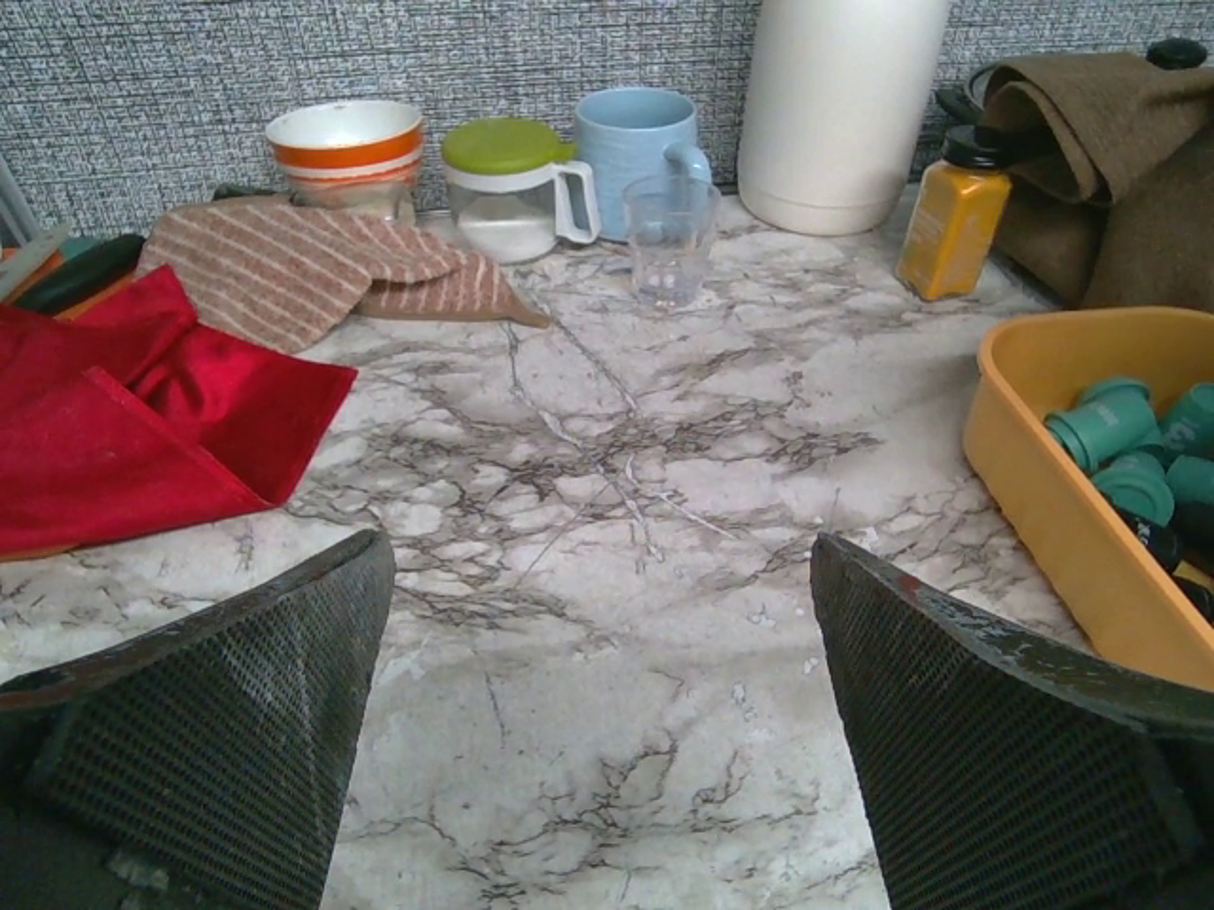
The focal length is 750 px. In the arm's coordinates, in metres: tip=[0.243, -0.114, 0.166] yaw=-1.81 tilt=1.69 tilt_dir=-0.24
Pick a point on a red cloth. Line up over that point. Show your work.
Red cloth: pixel (148, 421)
Spot straight below the gripper: (588, 844)
Error right in the picture ~ -0.216 m
Error up in the picture ~ 0.175 m
Picture right, in the arm's axes = (cos(yaw), sin(yaw)) = (cos(-1.81), sin(-1.81)) = (-0.237, -0.972)
Picture up, in the arm's axes = (-sin(yaw), cos(yaw)) = (0.972, -0.237)
Move = error right * picture right + error up * picture up = -0.216 * (-0.237, -0.972) + 0.175 * (0.972, -0.237) = (0.221, 0.168) m
Goal = tip + move = (0.243, -0.114) + (0.221, 0.168) = (0.464, 0.054) m
Length of the move = sqrt(0.221**2 + 0.168**2) = 0.278 m
Lined up before the move (within 0.02 m)? 0.278 >= 0.02, so no
